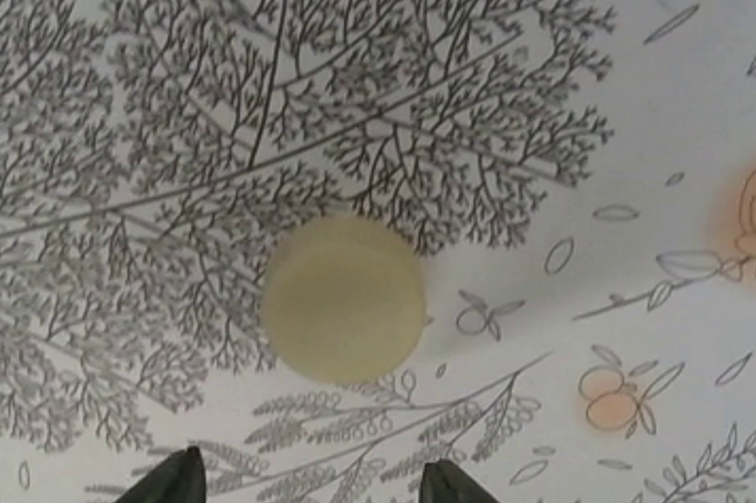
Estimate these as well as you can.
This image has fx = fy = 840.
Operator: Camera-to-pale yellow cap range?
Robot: Approx. 14.7 centimetres.
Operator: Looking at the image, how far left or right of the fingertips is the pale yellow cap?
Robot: Right by 0.6 centimetres.
